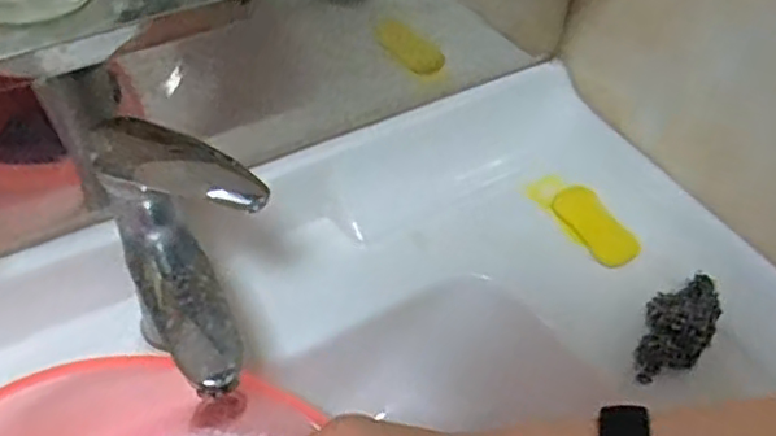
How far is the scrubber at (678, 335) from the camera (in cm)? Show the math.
Edges: (707, 274), (639, 383)
True span ≈ 9.3 cm
Span in the image = sqrt((707 - 639)^2 + (383 - 274)^2) = 128 px
Focal length ≈ 790 px
Distance = focal length * true span / span in the image = 790 * 9.3 / 128 = 57.4 cm
